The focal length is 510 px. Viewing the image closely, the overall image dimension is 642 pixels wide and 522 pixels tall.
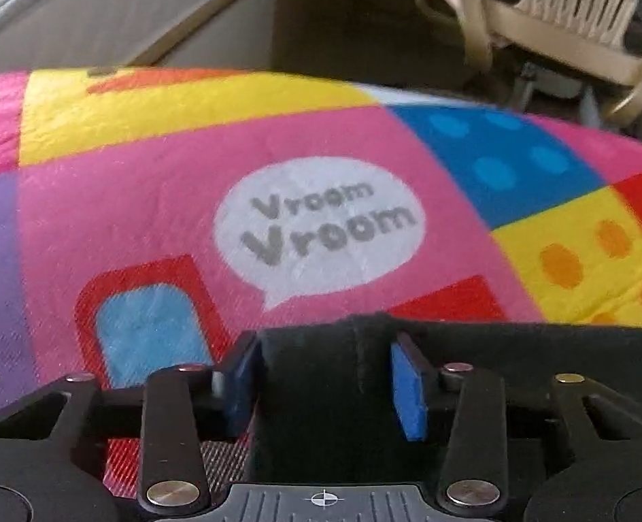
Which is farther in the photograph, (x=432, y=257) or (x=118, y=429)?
(x=432, y=257)

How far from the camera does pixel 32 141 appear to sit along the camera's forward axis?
205 millimetres

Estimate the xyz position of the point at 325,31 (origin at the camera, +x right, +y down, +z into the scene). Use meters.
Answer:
(0.013, -0.685, 1.423)

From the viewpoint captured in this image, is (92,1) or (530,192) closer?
(530,192)

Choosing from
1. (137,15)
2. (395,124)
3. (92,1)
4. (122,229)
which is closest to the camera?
(122,229)

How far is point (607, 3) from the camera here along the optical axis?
62.6cm

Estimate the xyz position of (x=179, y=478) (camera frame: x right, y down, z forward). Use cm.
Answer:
(-2.0, 3.2, 6.8)

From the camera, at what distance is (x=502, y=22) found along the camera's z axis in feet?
2.241

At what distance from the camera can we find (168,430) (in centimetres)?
7.9

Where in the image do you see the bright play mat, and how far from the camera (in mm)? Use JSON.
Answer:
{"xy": [158, 209], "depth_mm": 188}

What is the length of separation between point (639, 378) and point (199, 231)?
0.567 feet

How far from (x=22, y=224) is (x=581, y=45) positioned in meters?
0.782

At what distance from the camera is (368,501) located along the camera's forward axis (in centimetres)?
6.3

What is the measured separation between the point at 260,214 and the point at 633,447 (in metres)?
0.156

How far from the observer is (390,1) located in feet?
4.551

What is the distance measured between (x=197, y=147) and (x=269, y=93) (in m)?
0.064

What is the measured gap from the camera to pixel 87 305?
0.528 ft

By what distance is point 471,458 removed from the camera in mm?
72
